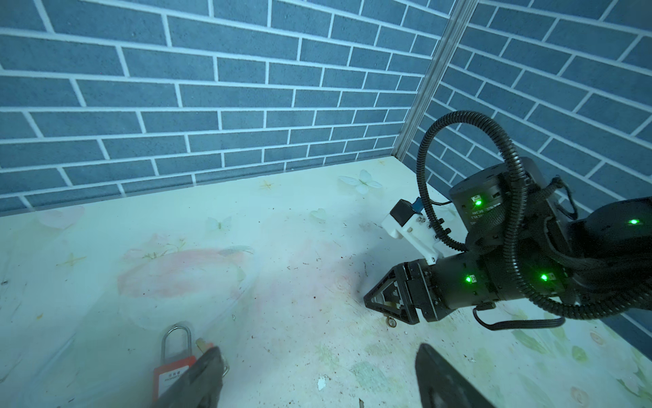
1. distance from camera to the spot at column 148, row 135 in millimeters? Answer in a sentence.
Seen from the camera, the spot at column 148, row 135 lies at a depth of 403mm.
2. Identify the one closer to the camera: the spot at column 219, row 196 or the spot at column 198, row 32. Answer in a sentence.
In this photo, of the spot at column 219, row 196 and the spot at column 198, row 32, the one closer to the camera is the spot at column 198, row 32.
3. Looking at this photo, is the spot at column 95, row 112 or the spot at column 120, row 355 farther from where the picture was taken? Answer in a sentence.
Between the spot at column 120, row 355 and the spot at column 95, row 112, the one that lies farther from the camera is the spot at column 95, row 112.
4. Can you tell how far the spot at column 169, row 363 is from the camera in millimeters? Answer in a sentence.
In this image, the depth of the spot at column 169, row 363 is roughly 261mm.
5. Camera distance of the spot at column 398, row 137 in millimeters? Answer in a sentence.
The range from the camera to the spot at column 398, row 137 is 766mm.
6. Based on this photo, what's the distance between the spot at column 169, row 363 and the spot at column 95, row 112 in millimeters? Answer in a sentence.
A string stretched from the spot at column 169, row 363 to the spot at column 95, row 112 would measure 361mm.
